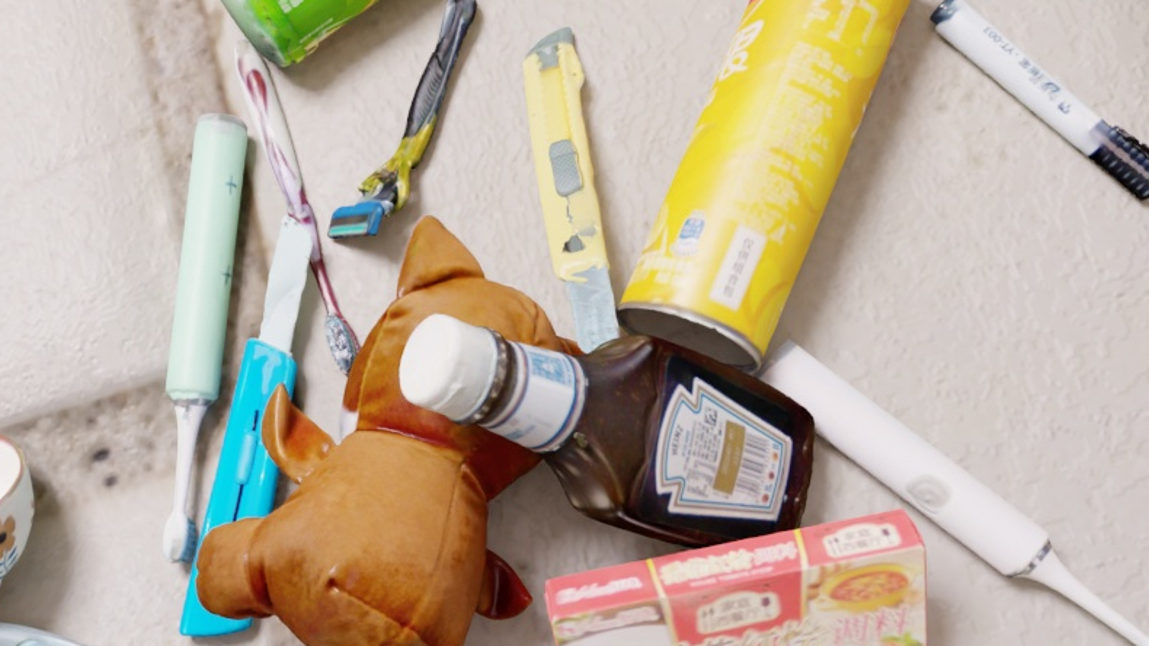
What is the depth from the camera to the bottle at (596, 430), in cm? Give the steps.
Edges: (400, 359), (808, 485)
True size across the line of sight ≈ 17.4 cm
Apparent size = √((808 - 400)² + (485 - 359)²) = 427 px
Focal length ≈ 1330 px
Depth = focal length × true size / apparent size = 1330 × 17.4 / 427 = 54.2 cm
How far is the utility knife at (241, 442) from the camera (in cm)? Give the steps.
Edges: (296, 222), (212, 637)
True size across the line of sight ≈ 20.2 cm
Apparent size = √((296 - 212)² + (637 - 222)²) = 423 px
Depth = focal length × true size / apparent size = 1330 × 20.2 / 423 = 63.5 cm
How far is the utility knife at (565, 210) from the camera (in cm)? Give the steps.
Edges: (547, 35), (590, 349)
True size across the line of sight ≈ 14.7 cm
Apparent size = √((590 - 547)² + (349 - 35)²) = 317 px
Depth = focal length × true size / apparent size = 1330 × 14.7 / 317 = 61.7 cm
